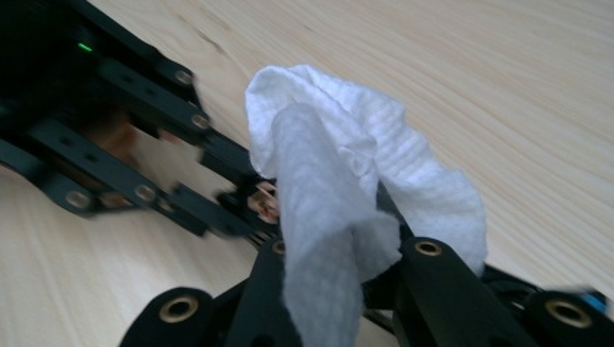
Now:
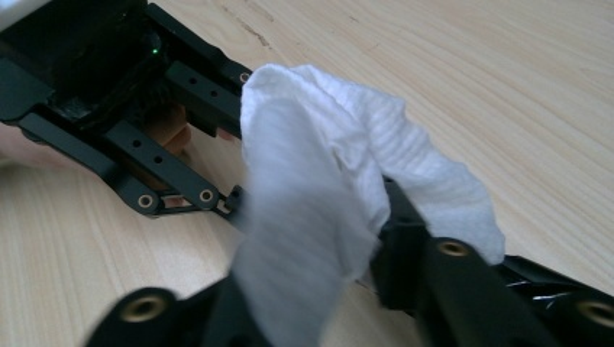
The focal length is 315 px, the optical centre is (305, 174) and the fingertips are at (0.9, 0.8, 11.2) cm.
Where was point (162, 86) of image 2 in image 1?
[94, 83]
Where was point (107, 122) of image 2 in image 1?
[31, 119]
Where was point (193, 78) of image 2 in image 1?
[128, 76]
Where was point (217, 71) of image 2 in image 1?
[153, 69]
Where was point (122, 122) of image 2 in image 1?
[48, 119]
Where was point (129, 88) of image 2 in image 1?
[53, 84]
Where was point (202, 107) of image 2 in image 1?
[140, 107]
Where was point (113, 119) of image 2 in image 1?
[38, 116]
